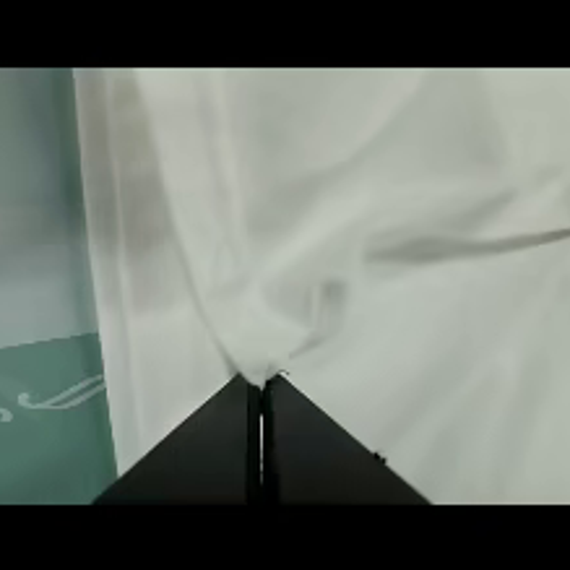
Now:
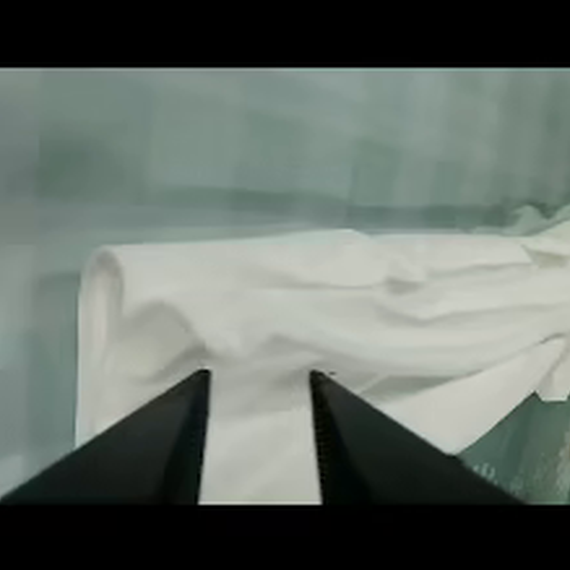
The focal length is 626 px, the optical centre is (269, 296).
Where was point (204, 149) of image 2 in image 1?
out of view
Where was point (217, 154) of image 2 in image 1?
out of view
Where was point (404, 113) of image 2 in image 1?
out of view
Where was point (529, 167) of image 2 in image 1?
out of view
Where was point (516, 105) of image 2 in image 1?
out of view
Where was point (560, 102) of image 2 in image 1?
out of view
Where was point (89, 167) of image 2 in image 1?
out of view
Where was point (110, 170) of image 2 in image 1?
out of view
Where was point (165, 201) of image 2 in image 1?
out of view
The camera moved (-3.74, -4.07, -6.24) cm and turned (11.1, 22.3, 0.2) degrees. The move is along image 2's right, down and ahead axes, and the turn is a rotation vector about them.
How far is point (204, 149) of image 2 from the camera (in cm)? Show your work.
In image 1: out of view, so can't triangulate
Depth ≈ 22.9 cm
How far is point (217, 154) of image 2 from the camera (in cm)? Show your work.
In image 1: out of view, so can't triangulate
Depth ≈ 23.4 cm
